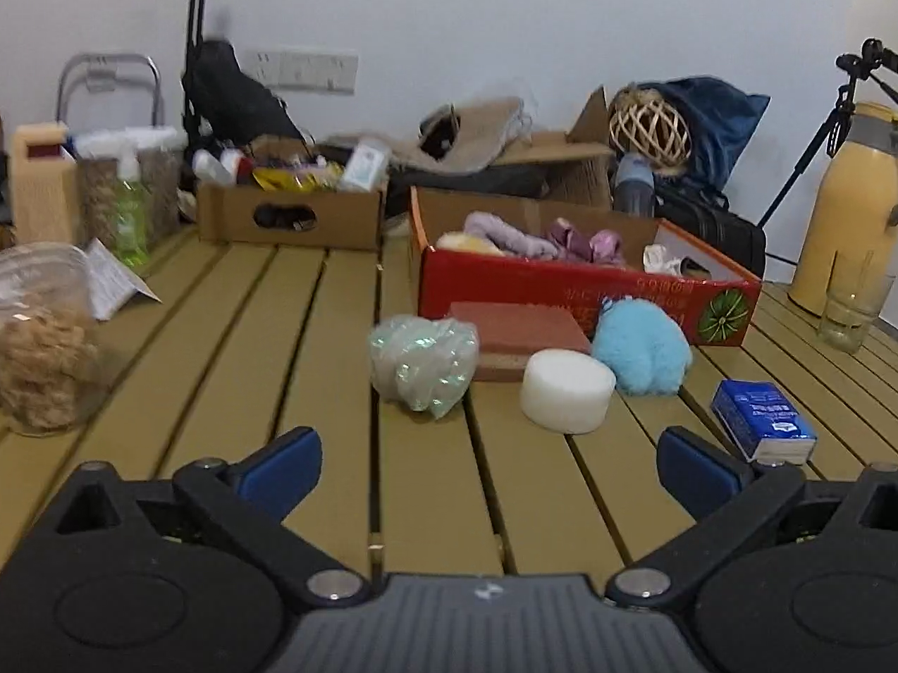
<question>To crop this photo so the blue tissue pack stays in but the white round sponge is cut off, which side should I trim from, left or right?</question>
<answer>left</answer>
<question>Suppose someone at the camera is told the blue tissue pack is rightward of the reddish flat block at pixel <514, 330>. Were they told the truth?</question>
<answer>yes</answer>
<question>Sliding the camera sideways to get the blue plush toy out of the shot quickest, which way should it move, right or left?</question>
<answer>left</answer>
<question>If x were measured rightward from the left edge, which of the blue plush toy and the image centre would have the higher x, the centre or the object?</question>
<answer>the object</answer>
